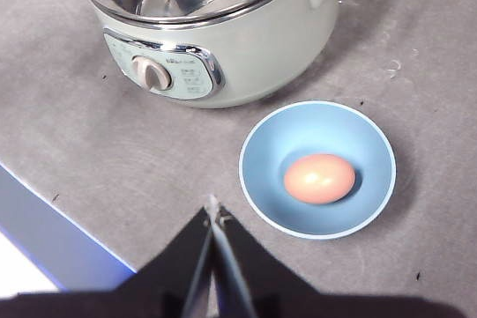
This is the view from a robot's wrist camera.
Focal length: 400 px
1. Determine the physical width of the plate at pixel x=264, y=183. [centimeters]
12.0 centimeters
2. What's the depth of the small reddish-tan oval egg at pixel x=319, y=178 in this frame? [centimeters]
33.2 centimeters
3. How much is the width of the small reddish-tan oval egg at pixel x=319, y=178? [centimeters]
5.9 centimeters
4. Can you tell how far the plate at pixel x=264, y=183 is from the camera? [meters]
0.353 meters
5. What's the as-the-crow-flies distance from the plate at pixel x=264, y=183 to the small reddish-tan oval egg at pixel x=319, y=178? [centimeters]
4.8 centimeters
